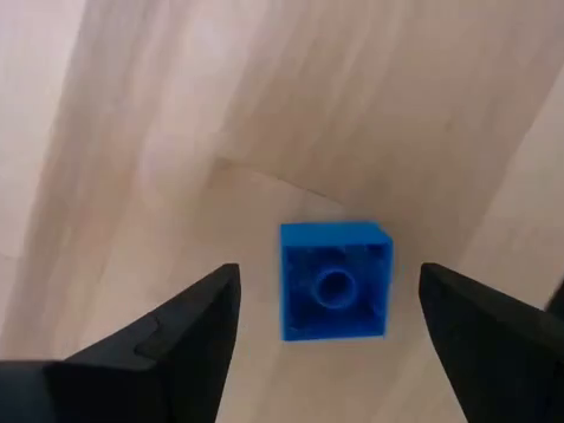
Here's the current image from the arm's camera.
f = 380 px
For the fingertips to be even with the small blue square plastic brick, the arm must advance 0.3 inches.
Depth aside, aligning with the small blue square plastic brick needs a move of 0.1 inches to the right and 0.2 inches up.
